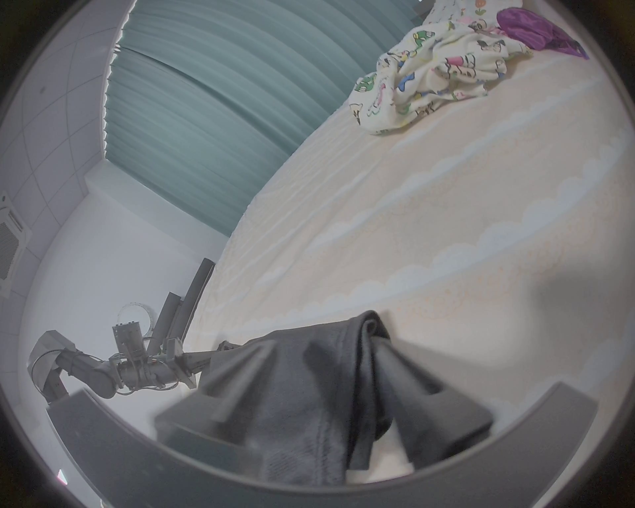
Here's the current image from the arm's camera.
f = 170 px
What's the distance from my viewpoint to the spot at pixel (263, 144) (m)?
=> 1.33 metres.
What's the distance from my viewpoint to the spot at pixel (340, 131) (m)?
=> 0.41 metres.
What's the distance from my viewpoint to the spot at pixel (386, 232) (m)?
=> 0.12 metres.
What's the distance from my viewpoint to the spot at pixel (261, 301) (m)?
=> 0.23 metres.
